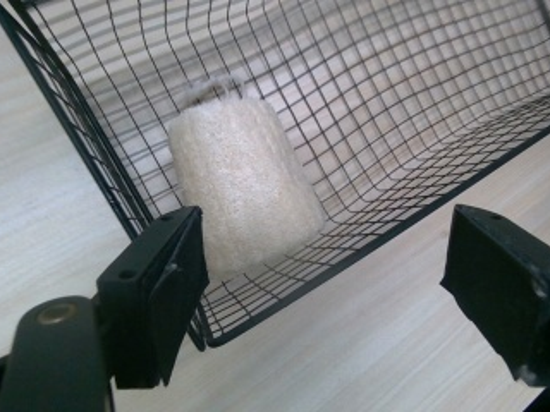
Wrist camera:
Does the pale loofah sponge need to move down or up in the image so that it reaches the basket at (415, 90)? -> Up.
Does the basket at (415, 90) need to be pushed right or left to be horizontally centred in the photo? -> Left.
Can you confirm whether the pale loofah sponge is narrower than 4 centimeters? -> No.
